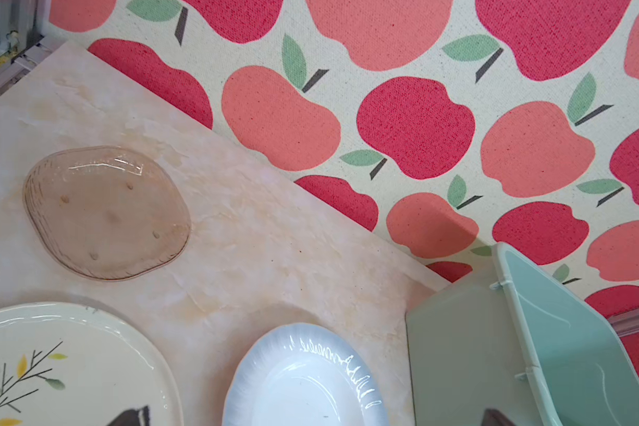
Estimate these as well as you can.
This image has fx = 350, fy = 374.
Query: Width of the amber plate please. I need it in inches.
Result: 5.8 inches
